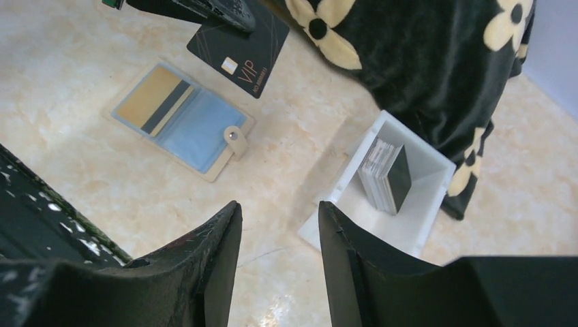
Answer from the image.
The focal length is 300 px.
Give the depth of the black card at (239, 48) relative to the camera.
(a) 125 mm (b) 199 mm
(b)
Checking: how far is the point at (435, 182) from the point at (419, 82)?
(a) 281 mm (b) 70 mm (c) 140 mm (d) 35 mm
(c)
How far off is the card holder at (180, 119) from whoever took this picture?
(a) 654 mm (b) 376 mm
(b)
In terms of depth, which comes first from the camera: the point at (553, 26) or the white tray at (422, 231)?
(a) the white tray at (422, 231) (b) the point at (553, 26)
(a)
Is the gold card at (154, 95) nearer than 210 mm to the camera or not?
(a) Yes (b) No
(b)
